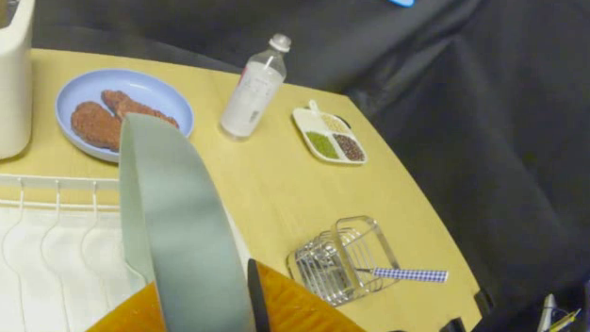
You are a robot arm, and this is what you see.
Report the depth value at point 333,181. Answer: 560 millimetres
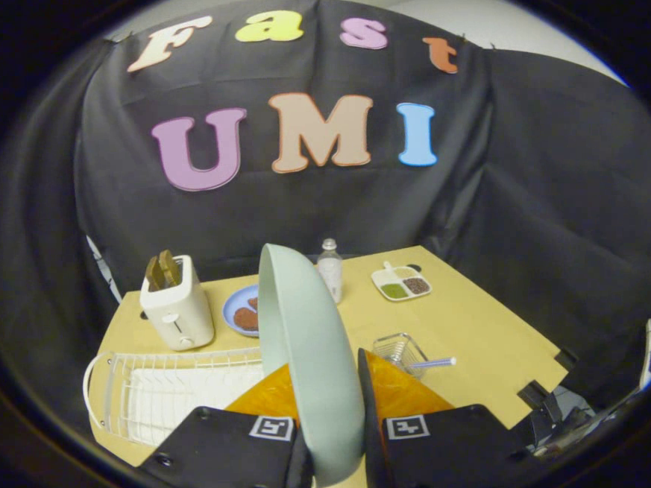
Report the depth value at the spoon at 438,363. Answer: 290 millimetres
